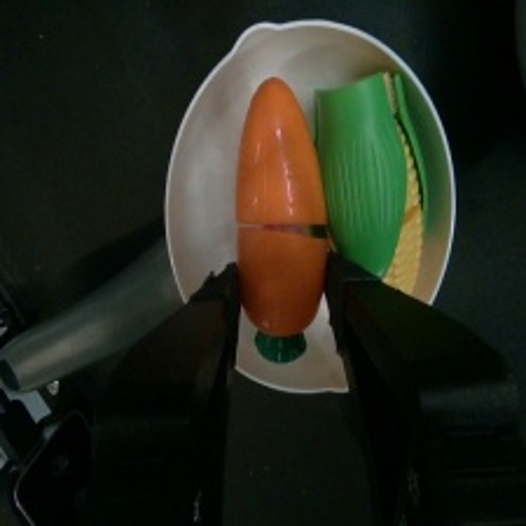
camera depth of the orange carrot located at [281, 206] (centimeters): 12.3
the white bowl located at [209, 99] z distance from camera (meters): 0.149
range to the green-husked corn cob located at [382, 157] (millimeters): 136
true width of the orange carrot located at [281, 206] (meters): 0.031
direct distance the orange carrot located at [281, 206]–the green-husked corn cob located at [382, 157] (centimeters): 4.2
